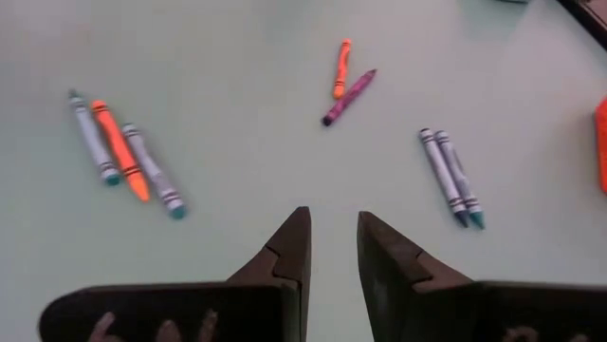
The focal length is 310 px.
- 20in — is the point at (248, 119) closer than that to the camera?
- Yes.
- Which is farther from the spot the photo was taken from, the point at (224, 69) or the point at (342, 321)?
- The point at (224, 69).
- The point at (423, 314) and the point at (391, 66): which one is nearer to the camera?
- The point at (423, 314).
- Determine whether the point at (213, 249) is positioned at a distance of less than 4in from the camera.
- No.
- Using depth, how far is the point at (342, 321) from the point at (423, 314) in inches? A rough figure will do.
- ~5in.
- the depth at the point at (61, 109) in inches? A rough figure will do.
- ~9in.
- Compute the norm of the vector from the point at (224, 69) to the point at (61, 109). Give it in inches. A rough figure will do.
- ~5in.
